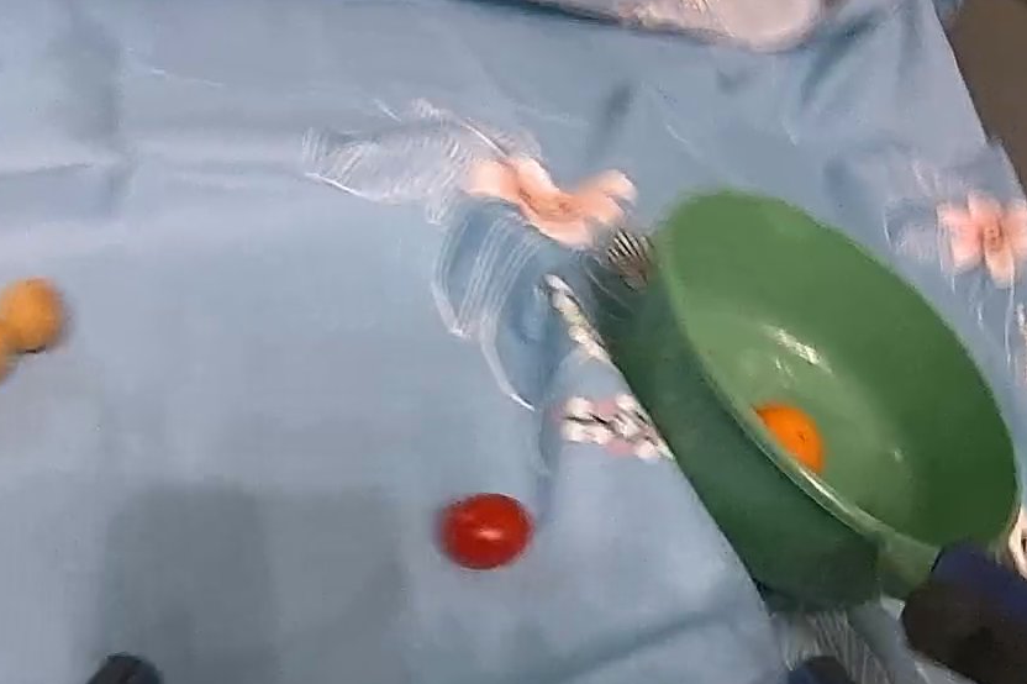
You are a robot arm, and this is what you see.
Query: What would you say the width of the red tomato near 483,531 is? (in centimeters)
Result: Close to 3.2 cm.
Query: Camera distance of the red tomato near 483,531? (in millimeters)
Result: About 247 mm.
